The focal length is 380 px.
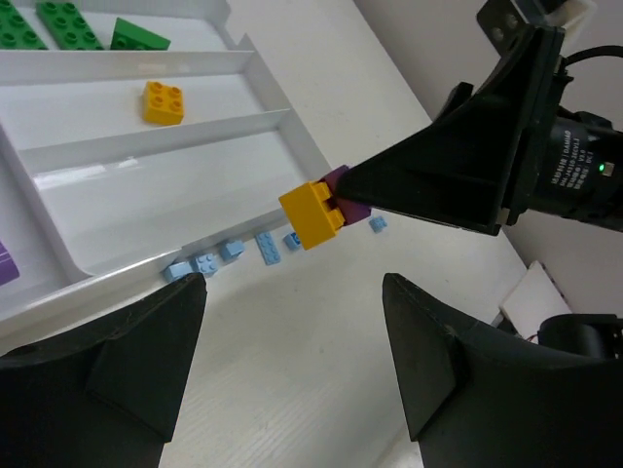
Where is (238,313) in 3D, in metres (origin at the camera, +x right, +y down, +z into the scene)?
(-0.064, 0.063, 0.322)

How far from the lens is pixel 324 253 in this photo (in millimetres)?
404

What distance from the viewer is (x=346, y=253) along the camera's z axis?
422mm

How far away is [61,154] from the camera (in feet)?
0.897

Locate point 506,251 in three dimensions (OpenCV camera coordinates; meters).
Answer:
(0.324, 0.020, 0.635)

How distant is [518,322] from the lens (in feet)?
1.824

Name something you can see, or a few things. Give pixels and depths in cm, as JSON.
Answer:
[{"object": "tray", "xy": [146, 195], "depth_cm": 31.7}, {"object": "yellow brick", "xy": [311, 214], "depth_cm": 19.8}, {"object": "desk", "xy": [292, 419], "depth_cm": 31.0}]

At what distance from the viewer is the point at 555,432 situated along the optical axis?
0.174ft

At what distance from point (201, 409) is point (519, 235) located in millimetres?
624

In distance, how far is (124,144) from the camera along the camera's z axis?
0.305 metres

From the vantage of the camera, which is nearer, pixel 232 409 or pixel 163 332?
pixel 163 332

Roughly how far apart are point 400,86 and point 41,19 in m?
0.525

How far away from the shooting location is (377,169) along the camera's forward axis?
0.201 m

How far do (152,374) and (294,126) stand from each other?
360mm

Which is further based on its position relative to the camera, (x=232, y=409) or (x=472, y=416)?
(x=232, y=409)

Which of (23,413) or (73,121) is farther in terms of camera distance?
(73,121)

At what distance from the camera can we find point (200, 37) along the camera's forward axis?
0.430 meters

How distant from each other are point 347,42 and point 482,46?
0.731ft
